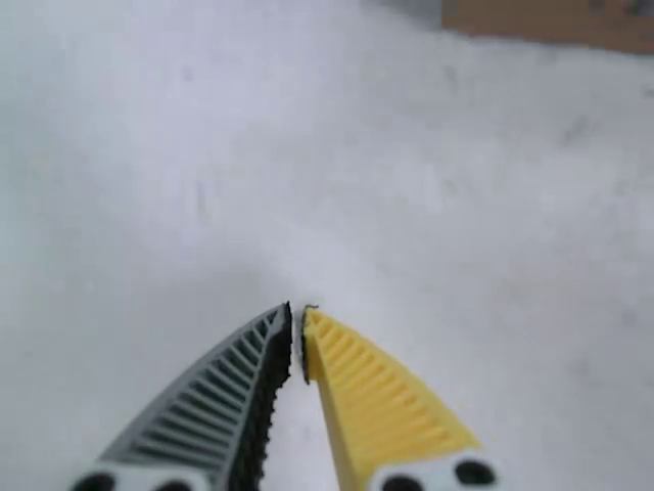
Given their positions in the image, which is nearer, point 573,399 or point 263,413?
point 263,413

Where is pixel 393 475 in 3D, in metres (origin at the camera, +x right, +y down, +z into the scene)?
(0.011, 0.037, 0.075)

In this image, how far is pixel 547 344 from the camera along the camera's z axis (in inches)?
5.47

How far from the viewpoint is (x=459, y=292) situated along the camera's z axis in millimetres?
142

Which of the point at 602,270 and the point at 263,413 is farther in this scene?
the point at 602,270

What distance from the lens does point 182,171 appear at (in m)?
0.154

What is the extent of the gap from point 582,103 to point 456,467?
0.382 ft

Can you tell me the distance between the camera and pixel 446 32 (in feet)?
0.477

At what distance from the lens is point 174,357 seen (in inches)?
5.96

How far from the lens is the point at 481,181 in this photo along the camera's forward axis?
0.142 meters

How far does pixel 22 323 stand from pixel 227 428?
113 millimetres

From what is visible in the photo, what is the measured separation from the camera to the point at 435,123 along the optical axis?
0.144 m

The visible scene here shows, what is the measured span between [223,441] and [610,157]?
13.3cm

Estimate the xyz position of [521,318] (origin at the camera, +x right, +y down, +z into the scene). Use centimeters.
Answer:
(5.9, 2.1, 14.0)

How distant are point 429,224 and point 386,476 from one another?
84 mm

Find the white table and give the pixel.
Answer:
[153,154]

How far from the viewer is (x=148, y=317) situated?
0.501 feet
